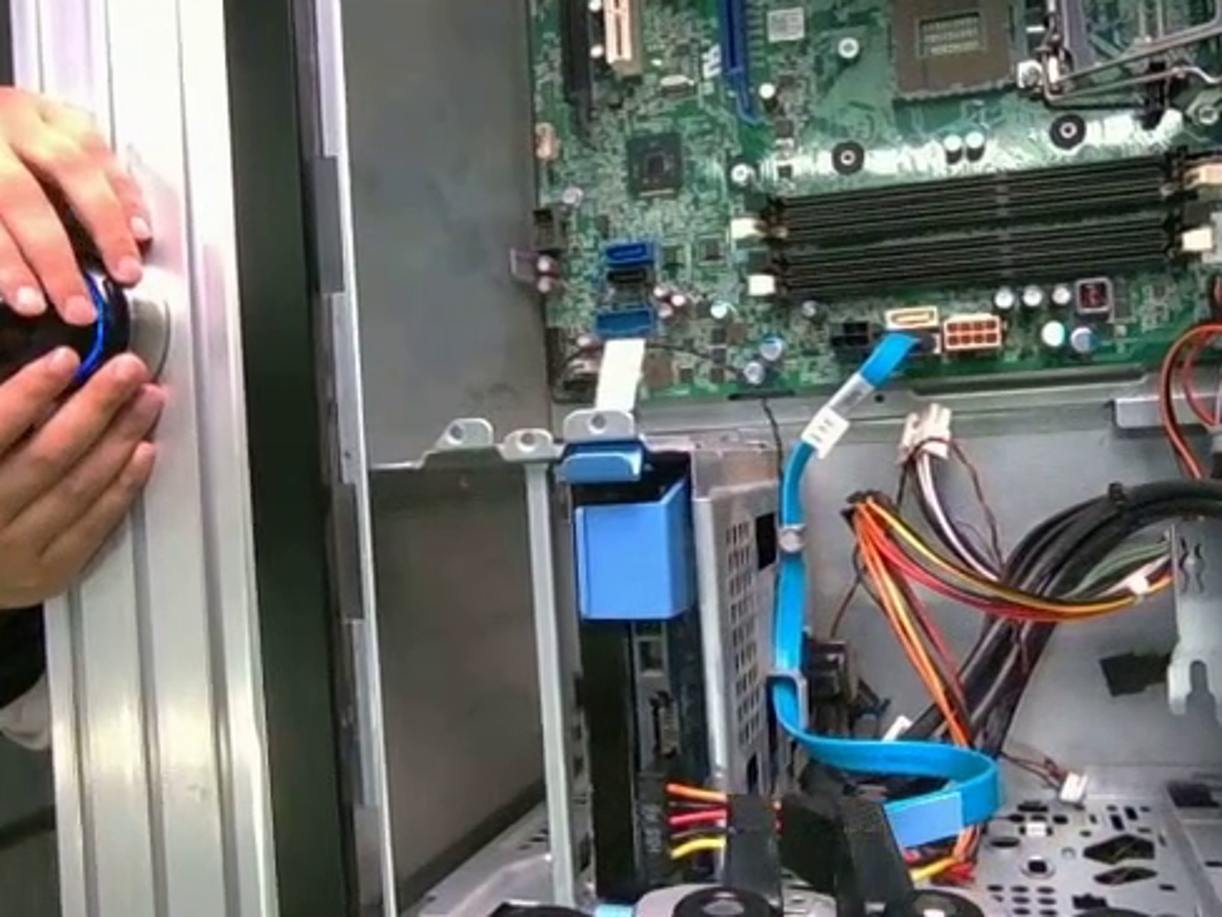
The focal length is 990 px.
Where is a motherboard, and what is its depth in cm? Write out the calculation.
Location: (862, 91)
Opposite edges: (537, 120), (1218, 120)
Apparent size = 1218 - 537 = 681 px
Physical size ≈ 24.1 cm
Distance from the camera = focal length * physical size / apparent size = 990 * 24.1 / 681 = 35.0 cm
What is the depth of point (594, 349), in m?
0.37
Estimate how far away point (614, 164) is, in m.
0.37
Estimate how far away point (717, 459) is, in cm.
25.0
